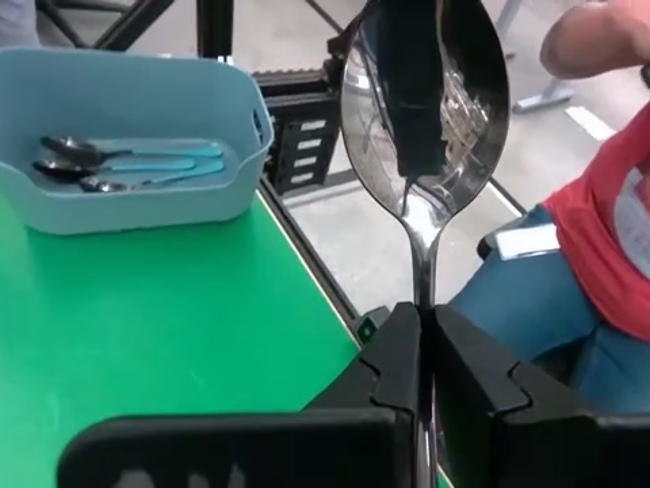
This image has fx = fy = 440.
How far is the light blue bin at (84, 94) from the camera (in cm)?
50.5
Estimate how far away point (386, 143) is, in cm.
10.9
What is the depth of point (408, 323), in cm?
9.3
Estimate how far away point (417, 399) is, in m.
0.064
